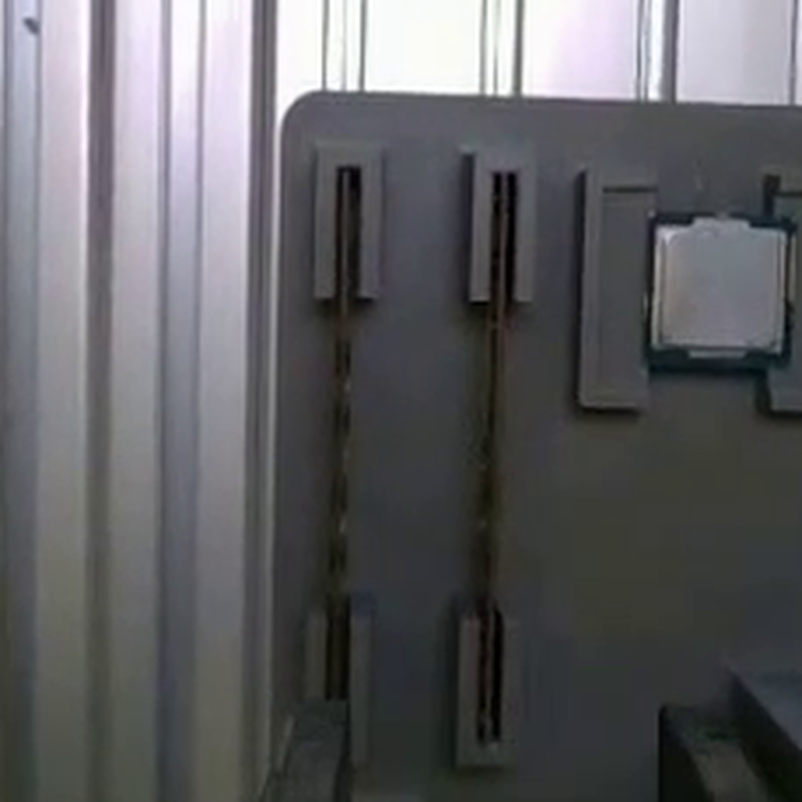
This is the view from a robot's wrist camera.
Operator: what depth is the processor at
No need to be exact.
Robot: 13 inches
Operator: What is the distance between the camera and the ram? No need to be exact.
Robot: 13 inches
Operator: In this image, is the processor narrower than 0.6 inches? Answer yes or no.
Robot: No
